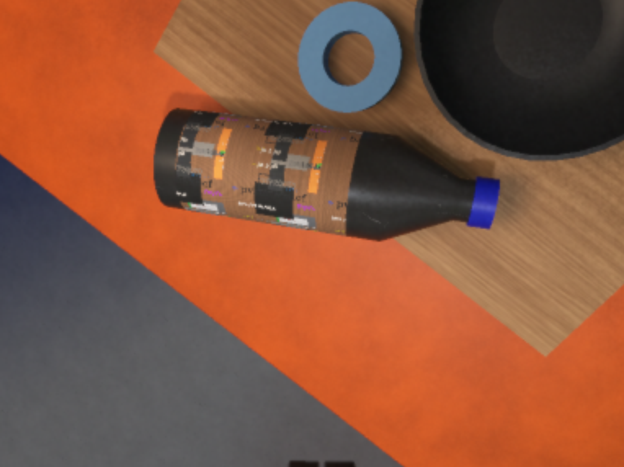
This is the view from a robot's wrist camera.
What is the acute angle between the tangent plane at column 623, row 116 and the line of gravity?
24°

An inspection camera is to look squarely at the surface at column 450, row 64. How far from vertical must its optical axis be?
52°

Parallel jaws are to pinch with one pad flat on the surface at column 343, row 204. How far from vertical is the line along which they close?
14°

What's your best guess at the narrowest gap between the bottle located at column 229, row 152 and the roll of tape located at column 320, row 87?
1.1 cm

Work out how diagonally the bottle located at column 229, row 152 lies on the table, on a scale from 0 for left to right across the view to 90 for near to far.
7°

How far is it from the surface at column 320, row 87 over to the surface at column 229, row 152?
7.4 cm

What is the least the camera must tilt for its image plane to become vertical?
73°

